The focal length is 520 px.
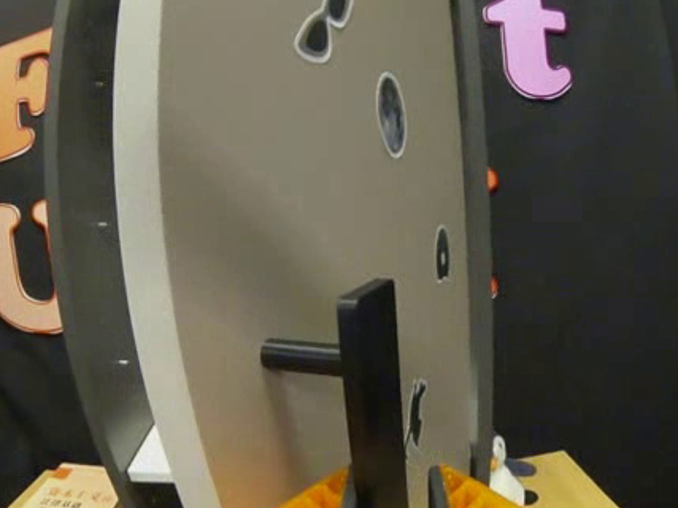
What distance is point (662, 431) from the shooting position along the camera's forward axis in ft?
3.028

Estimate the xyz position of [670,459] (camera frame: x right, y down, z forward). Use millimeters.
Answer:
(734, 539, 913)

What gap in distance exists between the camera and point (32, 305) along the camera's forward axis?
85.1cm

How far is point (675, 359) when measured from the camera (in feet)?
2.971

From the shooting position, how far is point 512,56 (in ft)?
2.850

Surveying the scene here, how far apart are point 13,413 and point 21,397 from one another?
0.182ft

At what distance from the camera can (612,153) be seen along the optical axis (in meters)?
0.874

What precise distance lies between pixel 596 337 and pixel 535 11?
0.742m

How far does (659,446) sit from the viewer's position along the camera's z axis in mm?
928

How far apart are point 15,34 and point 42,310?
63.0 cm

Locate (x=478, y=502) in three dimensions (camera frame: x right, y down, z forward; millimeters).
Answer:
(33, 71, 112)

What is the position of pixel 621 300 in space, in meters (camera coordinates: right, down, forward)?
(0.544, 0.105, 0.900)

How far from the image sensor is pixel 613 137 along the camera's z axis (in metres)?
0.870

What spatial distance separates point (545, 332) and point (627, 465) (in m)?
0.446

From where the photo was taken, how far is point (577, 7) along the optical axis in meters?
0.848

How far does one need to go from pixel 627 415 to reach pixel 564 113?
0.722 m

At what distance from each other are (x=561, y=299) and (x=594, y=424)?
0.330 meters

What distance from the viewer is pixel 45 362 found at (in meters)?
0.860
